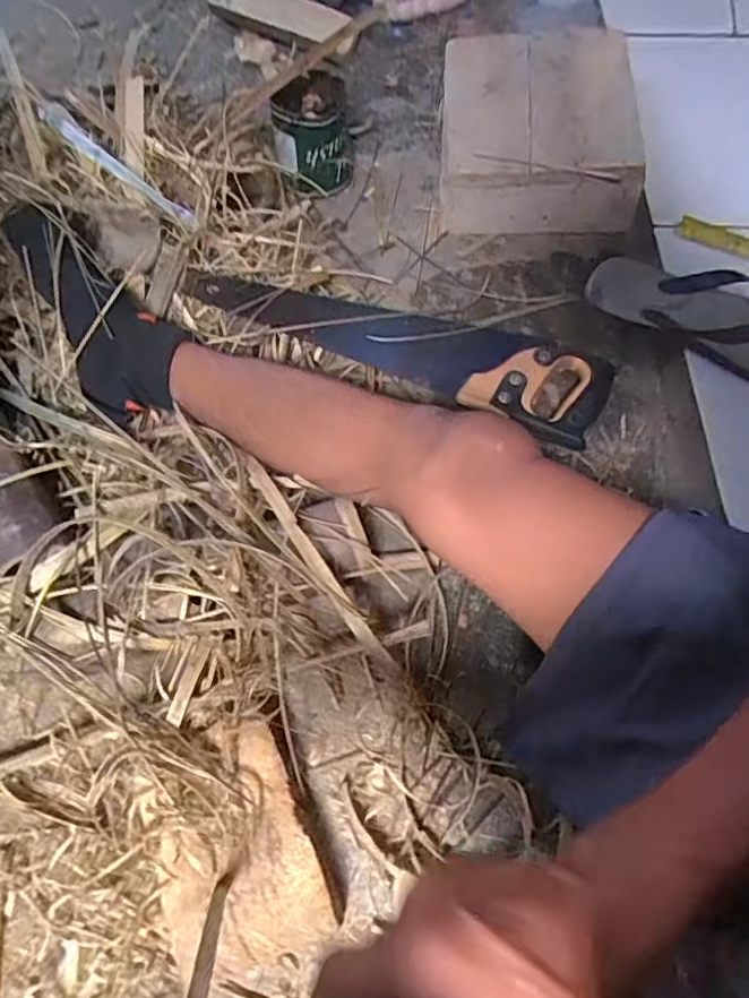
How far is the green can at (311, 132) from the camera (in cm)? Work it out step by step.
Opposite edges: (310, 70), (329, 195)
Real size: about 16.4 cm
Size in pixels = sqrt((329 - 310)^2 + (195 - 70)^2) = 126 px
Focal length: about 650 px
Depth = focal length * real size / size in pixels = 650 * 16.4 / 126 = 84.6 cm
